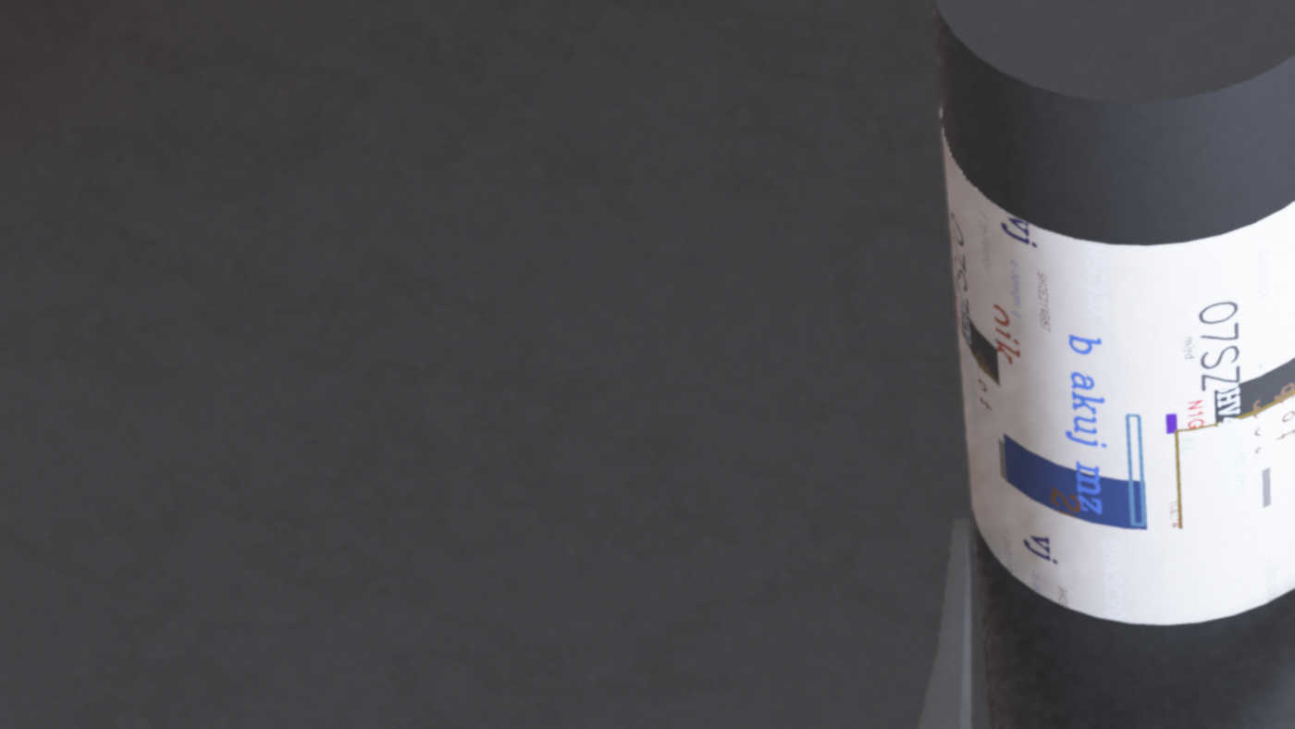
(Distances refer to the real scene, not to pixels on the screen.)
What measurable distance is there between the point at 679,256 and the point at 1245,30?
5.565 ft

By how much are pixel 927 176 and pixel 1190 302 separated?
5.755ft

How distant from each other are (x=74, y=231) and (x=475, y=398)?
22.4 centimetres

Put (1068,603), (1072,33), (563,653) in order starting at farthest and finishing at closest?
(563,653) → (1068,603) → (1072,33)

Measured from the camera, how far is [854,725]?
8.466ft

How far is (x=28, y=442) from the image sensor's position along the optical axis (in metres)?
2.657

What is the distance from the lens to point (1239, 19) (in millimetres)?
1156

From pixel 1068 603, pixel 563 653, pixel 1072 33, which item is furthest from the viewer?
pixel 563 653

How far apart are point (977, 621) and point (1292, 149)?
4.914 feet

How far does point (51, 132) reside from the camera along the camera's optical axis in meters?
2.854

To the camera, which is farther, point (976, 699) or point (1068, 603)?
point (976, 699)

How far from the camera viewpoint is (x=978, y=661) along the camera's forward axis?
2.629 metres

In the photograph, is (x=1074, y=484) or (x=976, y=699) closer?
(x=1074, y=484)

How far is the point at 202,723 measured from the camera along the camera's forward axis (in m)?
2.519

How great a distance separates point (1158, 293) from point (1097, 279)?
0.51 inches

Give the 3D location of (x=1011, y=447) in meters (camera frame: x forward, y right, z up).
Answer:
(1.232, 0.079, -0.018)

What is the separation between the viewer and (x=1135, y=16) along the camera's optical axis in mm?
1159

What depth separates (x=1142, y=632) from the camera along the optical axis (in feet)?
4.105

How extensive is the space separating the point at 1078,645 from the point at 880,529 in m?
1.434

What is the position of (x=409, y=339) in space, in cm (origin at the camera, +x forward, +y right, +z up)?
(276.0, -11.6, 1.2)

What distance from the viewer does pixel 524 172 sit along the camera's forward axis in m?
2.884

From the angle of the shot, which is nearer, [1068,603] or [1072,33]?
[1072,33]

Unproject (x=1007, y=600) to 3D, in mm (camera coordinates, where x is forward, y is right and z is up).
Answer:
(1274, 81, -53)
